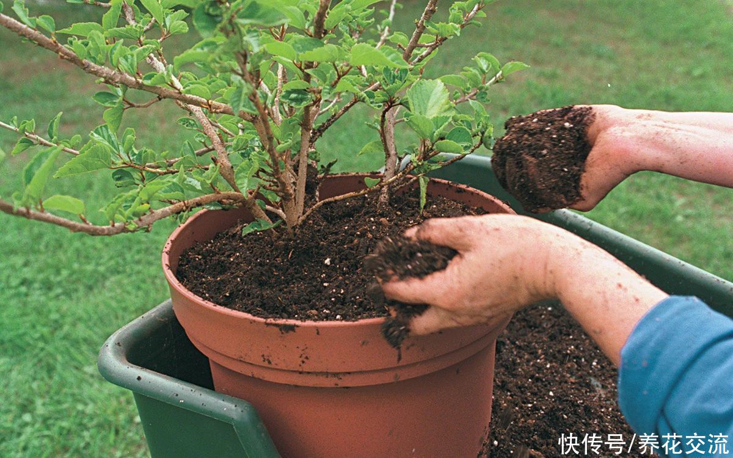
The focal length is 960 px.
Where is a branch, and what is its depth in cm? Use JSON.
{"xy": [388, 147], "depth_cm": 97.6}
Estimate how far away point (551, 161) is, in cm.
93.4
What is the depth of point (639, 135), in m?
0.92
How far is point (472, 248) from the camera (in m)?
0.76
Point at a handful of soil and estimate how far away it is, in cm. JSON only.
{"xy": [404, 267], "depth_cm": 78.4}
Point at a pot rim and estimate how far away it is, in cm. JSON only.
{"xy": [281, 322], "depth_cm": 78.7}
